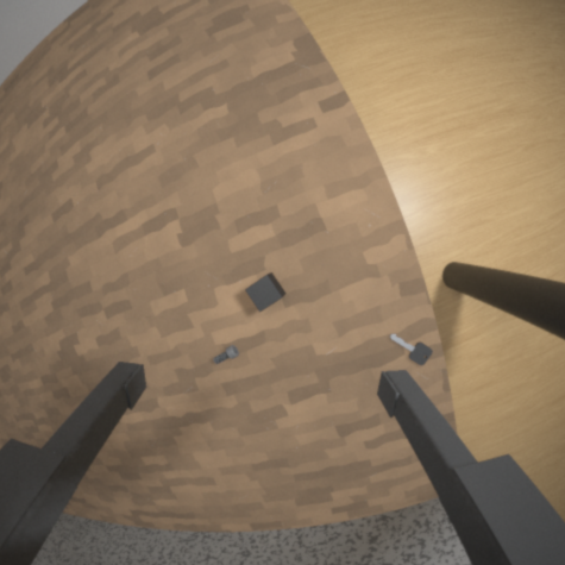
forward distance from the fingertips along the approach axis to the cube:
0.205 metres.
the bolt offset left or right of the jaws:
0.045 metres to the left.
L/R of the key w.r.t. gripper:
Right.
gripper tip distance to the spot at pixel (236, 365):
0.262 metres.
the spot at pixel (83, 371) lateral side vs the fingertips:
Left.
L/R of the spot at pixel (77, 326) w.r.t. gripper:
Left.
